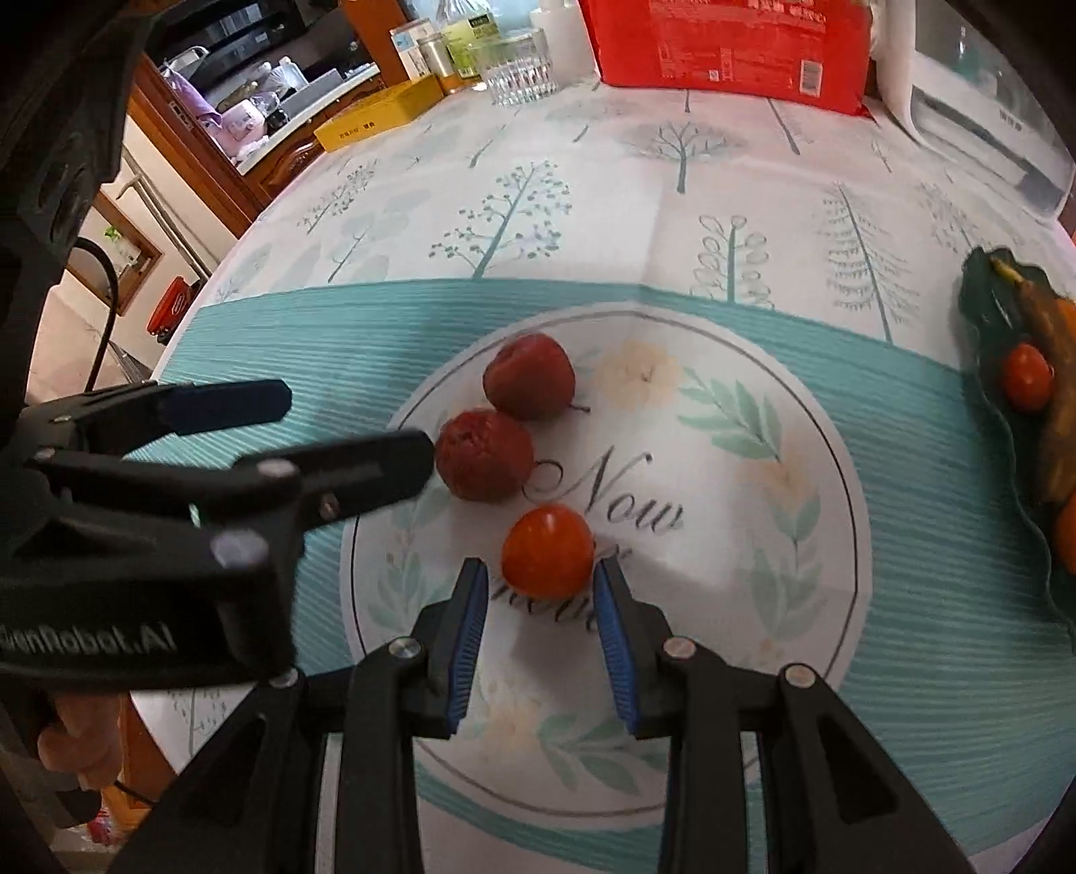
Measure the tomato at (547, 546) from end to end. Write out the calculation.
Real span: about 2.8 cm
Endpoints: (547, 505), (547, 598)
Apparent span = 598 - 505 = 93 px
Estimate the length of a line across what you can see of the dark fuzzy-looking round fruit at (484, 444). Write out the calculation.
Real span: about 3.1 cm
Endpoints: (484, 409), (484, 501)
Apparent span = 501 - 409 = 92 px
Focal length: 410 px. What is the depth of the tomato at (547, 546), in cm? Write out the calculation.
Depth = focal length * real span / apparent span = 410 * 2.8 / 93 = 12.3 cm
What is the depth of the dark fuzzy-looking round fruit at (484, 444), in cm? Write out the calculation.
Depth = focal length * real span / apparent span = 410 * 3.1 / 92 = 13.8 cm
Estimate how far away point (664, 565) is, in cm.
12.5
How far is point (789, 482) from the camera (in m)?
0.12
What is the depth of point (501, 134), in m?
0.28
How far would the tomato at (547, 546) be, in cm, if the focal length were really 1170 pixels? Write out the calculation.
Depth = focal length * real span / apparent span = 1170 * 2.8 / 93 = 35.2 cm
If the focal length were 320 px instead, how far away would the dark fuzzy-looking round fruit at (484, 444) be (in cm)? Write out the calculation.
Depth = focal length * real span / apparent span = 320 * 3.1 / 92 = 10.8 cm
